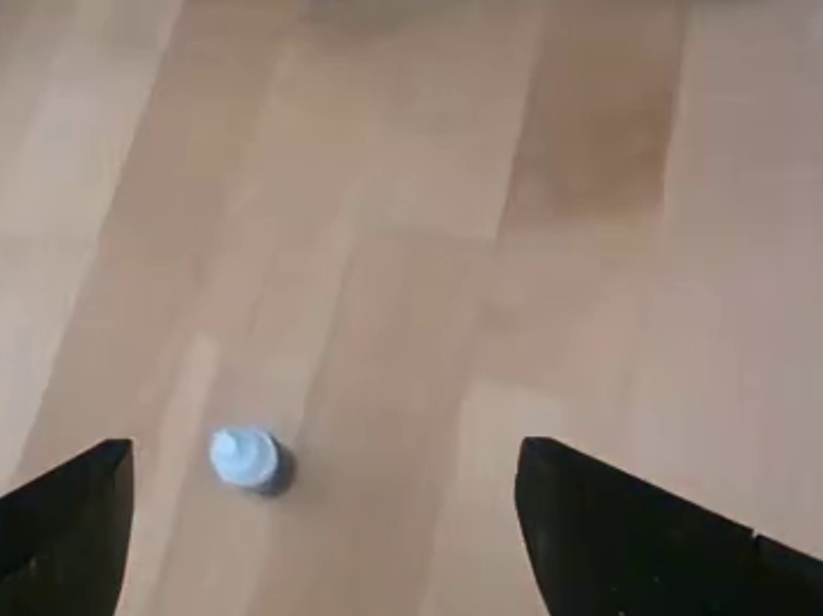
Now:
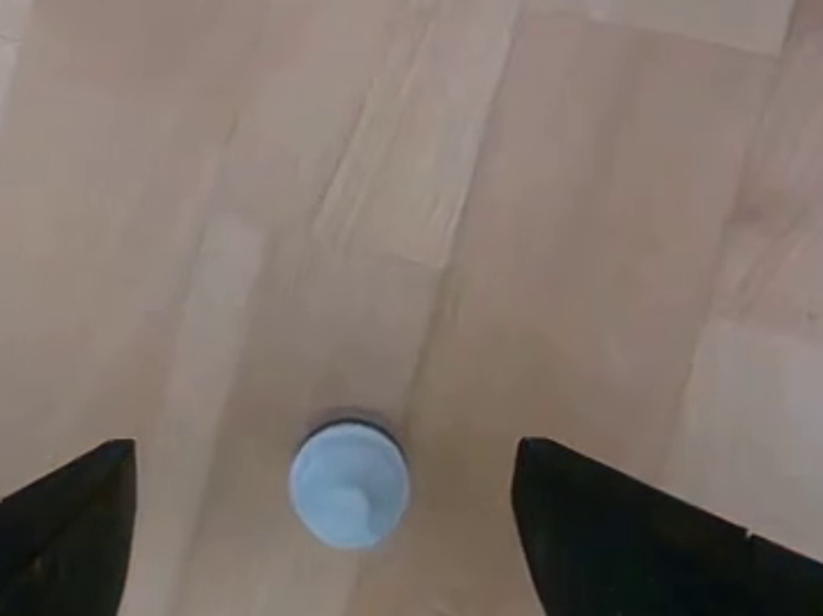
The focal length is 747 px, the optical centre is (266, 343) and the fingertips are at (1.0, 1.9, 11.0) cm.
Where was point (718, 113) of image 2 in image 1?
[465, 272]
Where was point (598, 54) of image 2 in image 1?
[400, 245]
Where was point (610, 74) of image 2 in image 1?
[406, 254]
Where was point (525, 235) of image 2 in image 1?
[364, 337]
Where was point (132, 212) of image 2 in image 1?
[150, 333]
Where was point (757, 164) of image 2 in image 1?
[488, 297]
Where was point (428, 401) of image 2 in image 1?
[313, 430]
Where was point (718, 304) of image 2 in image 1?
[473, 371]
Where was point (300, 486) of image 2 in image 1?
[214, 451]
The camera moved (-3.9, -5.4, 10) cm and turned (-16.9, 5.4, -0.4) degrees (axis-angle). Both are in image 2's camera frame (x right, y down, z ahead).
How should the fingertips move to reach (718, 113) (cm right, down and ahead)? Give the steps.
Same point in image 1: (465, 272)
Lens distortion: small
Without the rotation = (465, 272) rotated by (16.9, -5.4, 0.4) degrees = (404, 41)
Shift in x = 404 - 718 = -314 px
Pixels from centre = 404 - 266 = 138 px
Depth = (focal length * move right - pixels from centre * move ahead) / shift = (747 * (-3.9) - 138 * 10) / (-314) = (-2913.3 - 1380) / (-314) = -4293.3 / (-314) = 13.7 cm
Right of the camera = (x - centre x) * depth / focal length = (718 - 266) * 13.7 / 747 = 8.3 cm
Down from the camera = (y - centre y) * depth / focal length = (113 - 343) * 13.7 / 747 = -4.2 cm
Offset = (right, down, depth) - fingertips = (8.3, -4.2, 13.7) - (1.0, 1.9, 11.0) = (7.3, -6.1, 2.7) cm
Would closing now pinch that exact spot? no
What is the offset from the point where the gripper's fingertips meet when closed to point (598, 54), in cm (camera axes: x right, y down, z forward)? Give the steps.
Same point in image 1: (400, 245)
Lens distortion: small
Without the rotation = (400, 245) rotated by (16.9, -5.4, 0.4) degrees = (338, 8)
Shift in x = 338 - 598 = -260 px
Pixels from centre = 338 - 266 = 72 px
Depth = (focal length * move right - pixels from centre * move ahead) / shift = (747 * (-3.9) - 72 * 10) / (-260) = (-2913.3 - 720) / (-260) = -3633.3 / (-260) = 14.0 cm
Right of the camera = (x - centre x) * depth / focal length = (598 - 266) * 14.0 / 747 = 6.2 cm
Down from the camera = (y - centre y) * depth / focal length = (54 - 343) * 14.0 / 747 = -5.4 cm
Offset = (right, down, depth) - fingertips = (6.2, -5.4, 14.0) - (1.0, 1.9, 11.0) = (5.2, -7.3, 3.0) cm
Would closing now pinch that exact spot? no
